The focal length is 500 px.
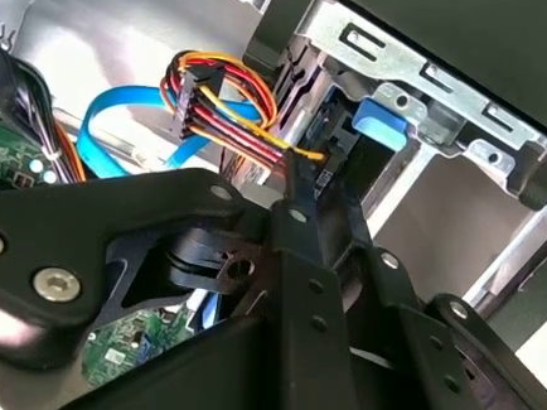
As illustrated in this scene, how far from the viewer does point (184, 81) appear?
0.501ft

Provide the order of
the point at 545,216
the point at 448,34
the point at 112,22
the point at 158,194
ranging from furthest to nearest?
the point at 112,22
the point at 545,216
the point at 448,34
the point at 158,194

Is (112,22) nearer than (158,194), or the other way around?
(158,194)

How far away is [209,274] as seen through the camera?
11.6 cm

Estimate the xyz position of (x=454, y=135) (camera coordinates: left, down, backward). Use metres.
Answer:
(-0.055, -0.021, -0.153)

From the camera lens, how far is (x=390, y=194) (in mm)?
165

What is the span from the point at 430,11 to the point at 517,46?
2.5cm

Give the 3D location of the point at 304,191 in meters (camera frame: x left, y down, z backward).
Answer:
(-0.008, -0.004, -0.135)

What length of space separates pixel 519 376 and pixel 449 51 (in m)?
0.08

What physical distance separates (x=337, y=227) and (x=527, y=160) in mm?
62

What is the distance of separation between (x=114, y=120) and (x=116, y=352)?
0.17 meters

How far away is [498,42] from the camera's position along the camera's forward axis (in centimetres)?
12.7

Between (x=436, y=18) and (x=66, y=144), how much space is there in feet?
0.61

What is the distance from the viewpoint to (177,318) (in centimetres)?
35.0

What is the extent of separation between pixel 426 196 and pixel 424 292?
5.9cm

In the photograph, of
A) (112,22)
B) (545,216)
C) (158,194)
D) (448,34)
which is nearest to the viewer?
(158,194)

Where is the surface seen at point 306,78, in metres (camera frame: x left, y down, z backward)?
(-0.013, -0.049, -0.197)

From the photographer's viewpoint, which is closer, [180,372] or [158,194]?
[180,372]

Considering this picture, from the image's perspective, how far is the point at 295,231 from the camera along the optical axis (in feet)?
0.38

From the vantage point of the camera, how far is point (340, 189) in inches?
6.15

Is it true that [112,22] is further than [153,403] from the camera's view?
Yes

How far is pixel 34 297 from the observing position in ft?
0.22

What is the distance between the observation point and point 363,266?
4.92 inches
